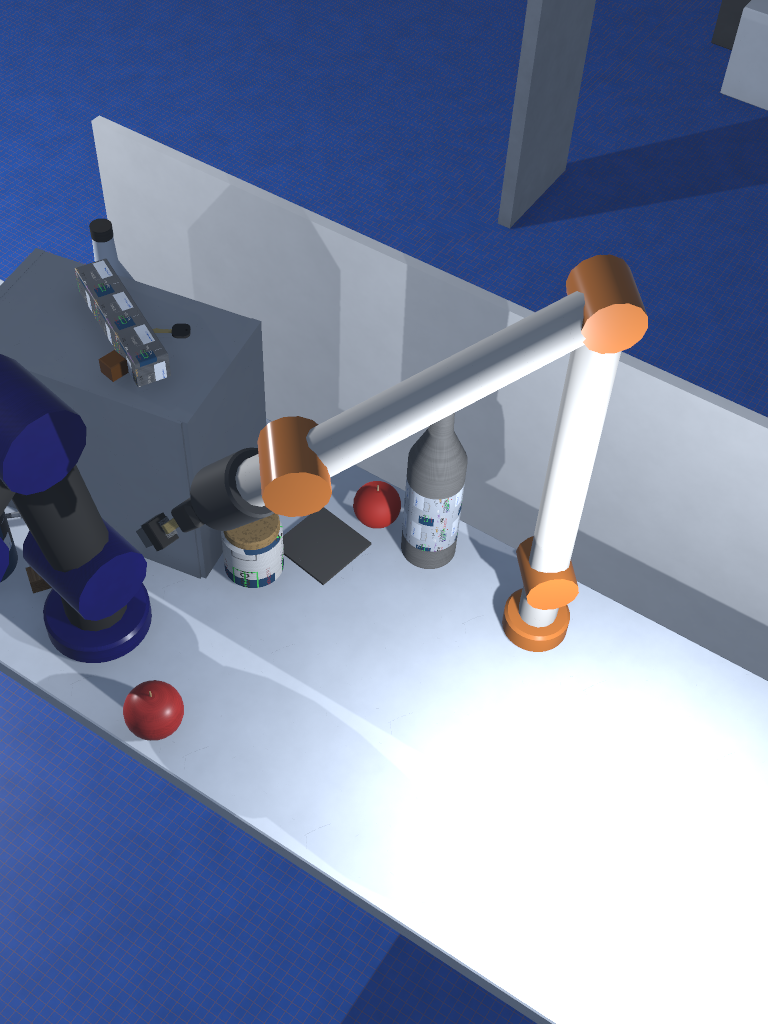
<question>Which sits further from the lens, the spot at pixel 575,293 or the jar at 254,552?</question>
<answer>The jar at 254,552.</answer>
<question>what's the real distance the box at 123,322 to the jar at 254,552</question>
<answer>0.34 metres.</answer>
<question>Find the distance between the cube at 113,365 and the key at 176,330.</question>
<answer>0.11 metres.</answer>
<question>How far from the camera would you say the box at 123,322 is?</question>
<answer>1.51 metres.</answer>
